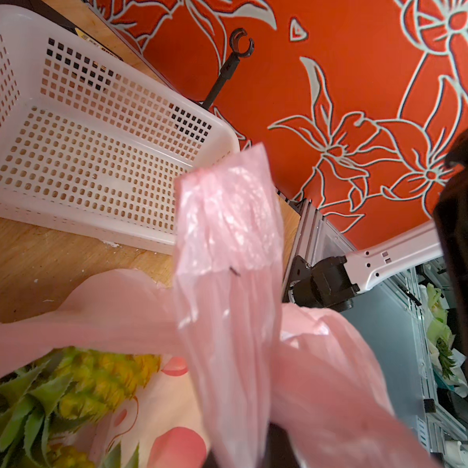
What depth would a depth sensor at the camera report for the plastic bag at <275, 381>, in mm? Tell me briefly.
The depth is 83 millimeters.
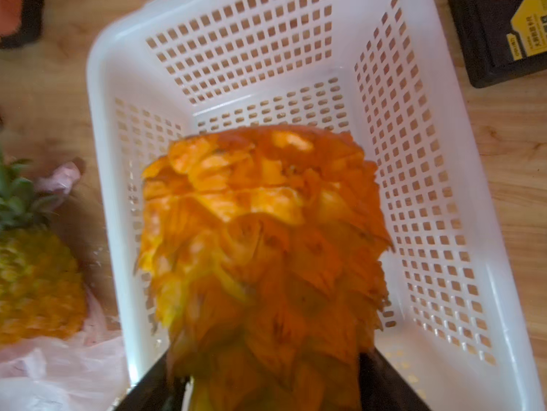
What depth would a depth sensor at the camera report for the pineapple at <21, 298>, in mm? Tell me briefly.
The depth is 246 millimeters.
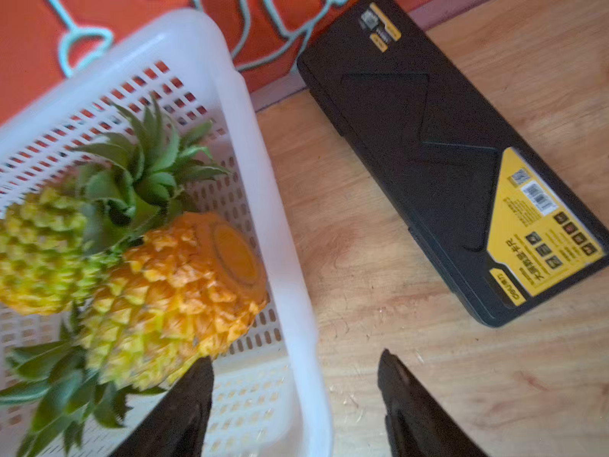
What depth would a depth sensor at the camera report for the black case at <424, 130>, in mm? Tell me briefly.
The depth is 190 millimeters.
